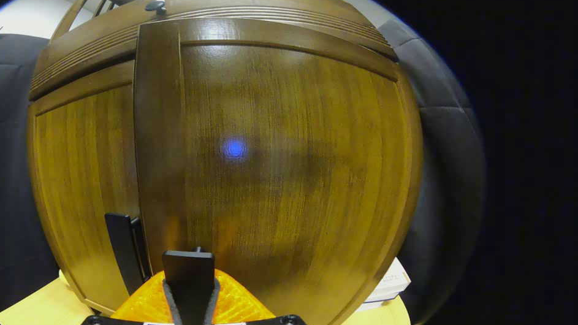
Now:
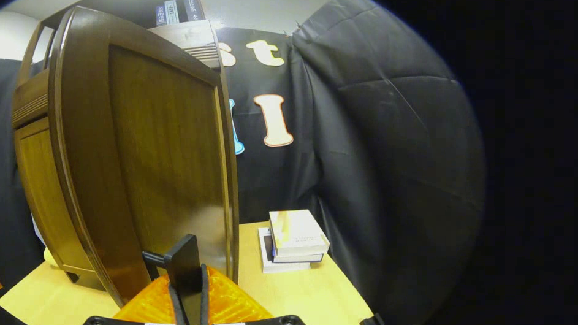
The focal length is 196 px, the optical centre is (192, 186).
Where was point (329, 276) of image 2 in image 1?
[395, 313]
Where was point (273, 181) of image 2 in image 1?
hidden
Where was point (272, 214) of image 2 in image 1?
hidden
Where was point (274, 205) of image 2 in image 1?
hidden
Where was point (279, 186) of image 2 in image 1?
hidden
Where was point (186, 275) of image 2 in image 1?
on the gripper
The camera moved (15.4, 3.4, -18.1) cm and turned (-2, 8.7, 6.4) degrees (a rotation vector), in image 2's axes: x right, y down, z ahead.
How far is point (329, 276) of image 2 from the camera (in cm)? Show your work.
Same point in image 1: (395, 313)
Lens distortion: too large to triangulate
Estimated depth ≈ 43.5 cm
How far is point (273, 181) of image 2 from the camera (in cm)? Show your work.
Same point in image 1: hidden, so can't triangulate
Estimated depth ≈ 98.8 cm
